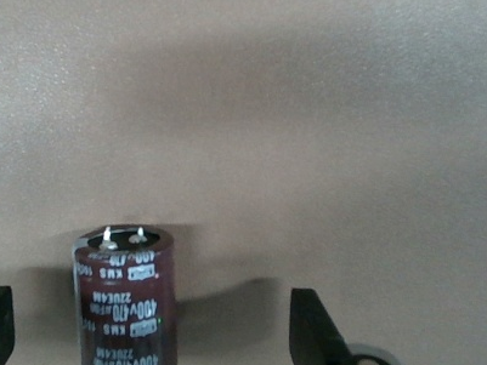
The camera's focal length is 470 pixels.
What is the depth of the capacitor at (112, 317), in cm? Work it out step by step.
Actual size ≈ 2.8 cm
Endpoints: (78, 319), (175, 315)
Apparent size = √((175 - 78)² + (319 - 315)²) = 97 px
Depth = focal length · actual size / apparent size = 470 · 2.8 / 97 = 13.6 cm
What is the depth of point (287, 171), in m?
0.154
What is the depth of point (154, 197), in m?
0.155
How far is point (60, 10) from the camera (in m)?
0.149
